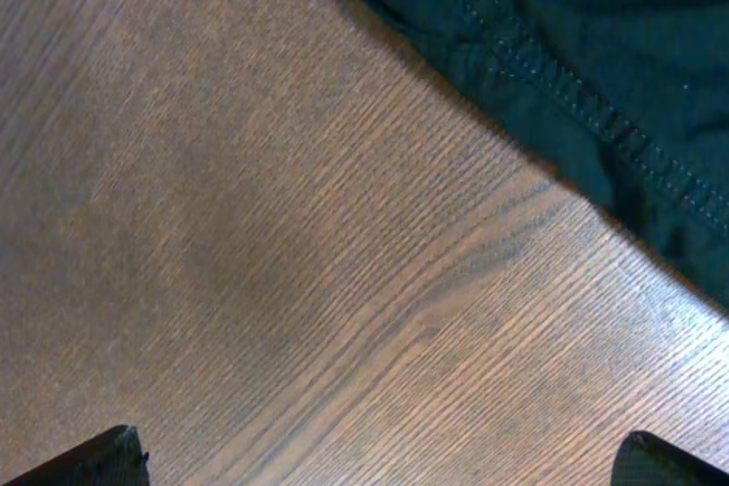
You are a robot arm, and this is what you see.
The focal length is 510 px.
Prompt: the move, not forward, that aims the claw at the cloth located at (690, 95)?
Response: 107 millimetres right / 54 millimetres up

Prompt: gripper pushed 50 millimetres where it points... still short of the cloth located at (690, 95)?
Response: Yep

